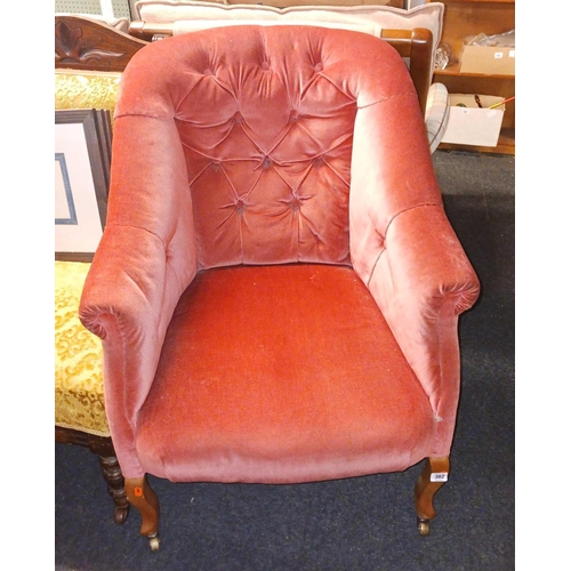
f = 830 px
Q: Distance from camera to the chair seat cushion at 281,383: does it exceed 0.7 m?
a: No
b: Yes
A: b
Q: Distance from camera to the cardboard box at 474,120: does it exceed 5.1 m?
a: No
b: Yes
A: a
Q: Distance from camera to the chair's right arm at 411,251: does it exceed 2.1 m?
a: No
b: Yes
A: a
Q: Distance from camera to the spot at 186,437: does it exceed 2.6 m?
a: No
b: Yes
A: a
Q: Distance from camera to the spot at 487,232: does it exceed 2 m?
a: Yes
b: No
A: a
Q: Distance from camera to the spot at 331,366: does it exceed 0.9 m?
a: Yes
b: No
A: a
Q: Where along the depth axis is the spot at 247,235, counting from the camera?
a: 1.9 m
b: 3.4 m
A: a
